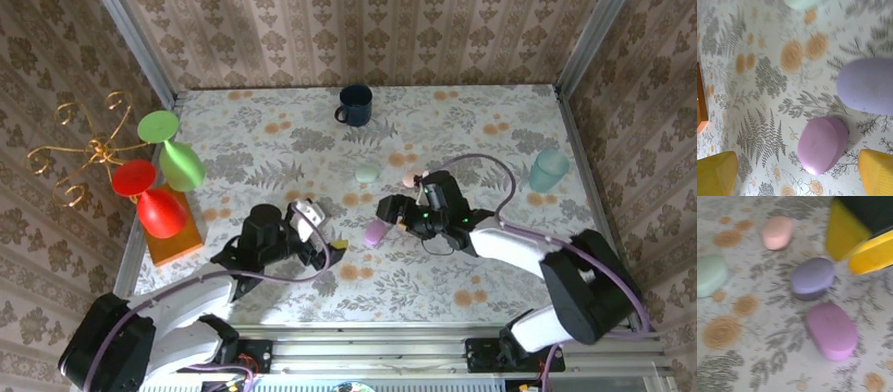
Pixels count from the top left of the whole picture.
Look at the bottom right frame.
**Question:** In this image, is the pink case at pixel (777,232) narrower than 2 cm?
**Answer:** Nope.

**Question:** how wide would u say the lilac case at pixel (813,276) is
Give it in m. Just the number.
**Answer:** 0.059

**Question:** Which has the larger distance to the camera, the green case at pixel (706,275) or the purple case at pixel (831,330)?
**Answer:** green case

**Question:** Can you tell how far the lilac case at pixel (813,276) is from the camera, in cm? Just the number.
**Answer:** 25.7

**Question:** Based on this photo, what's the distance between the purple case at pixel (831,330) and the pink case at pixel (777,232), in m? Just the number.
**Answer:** 0.174

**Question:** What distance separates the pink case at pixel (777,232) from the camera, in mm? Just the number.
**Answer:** 317

